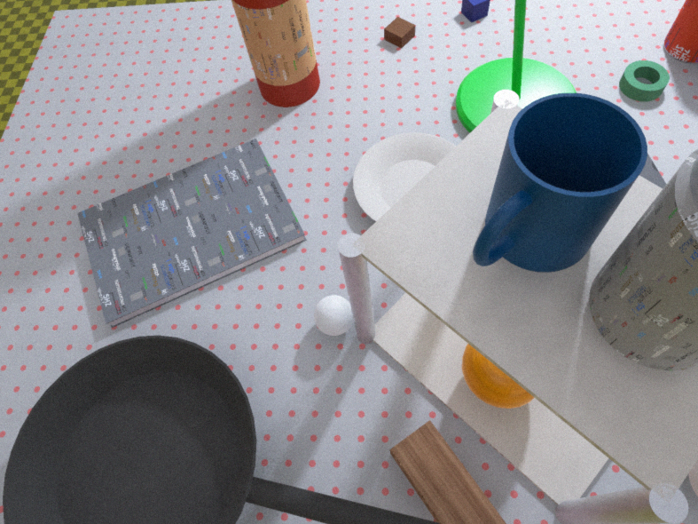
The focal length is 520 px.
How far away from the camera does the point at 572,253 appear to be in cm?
34.2

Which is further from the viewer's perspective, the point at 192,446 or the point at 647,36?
the point at 647,36

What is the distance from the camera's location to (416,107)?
0.709 metres

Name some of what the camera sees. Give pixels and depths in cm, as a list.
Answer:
- block (399, 32): 75.2 cm
- mug (565, 159): 36.3 cm
- book (186, 231): 63.2 cm
- ball (333, 315): 53.6 cm

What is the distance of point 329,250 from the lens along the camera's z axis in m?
0.618

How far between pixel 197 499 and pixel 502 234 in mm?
382

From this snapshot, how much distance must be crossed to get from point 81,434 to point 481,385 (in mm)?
410

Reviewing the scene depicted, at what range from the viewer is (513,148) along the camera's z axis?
0.985 feet

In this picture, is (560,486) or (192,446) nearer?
(560,486)

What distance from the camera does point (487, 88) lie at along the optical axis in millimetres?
689

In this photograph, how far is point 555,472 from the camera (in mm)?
482

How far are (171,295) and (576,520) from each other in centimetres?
46.1

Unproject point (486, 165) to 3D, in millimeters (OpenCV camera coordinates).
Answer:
(108, -76, 410)

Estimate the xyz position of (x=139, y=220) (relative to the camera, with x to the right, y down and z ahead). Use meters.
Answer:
(-0.260, -0.051, 0.645)

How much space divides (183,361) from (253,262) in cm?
14.0

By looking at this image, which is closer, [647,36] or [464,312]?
[464,312]

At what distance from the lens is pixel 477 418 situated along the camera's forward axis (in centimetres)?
51.0

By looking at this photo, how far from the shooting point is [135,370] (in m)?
0.558
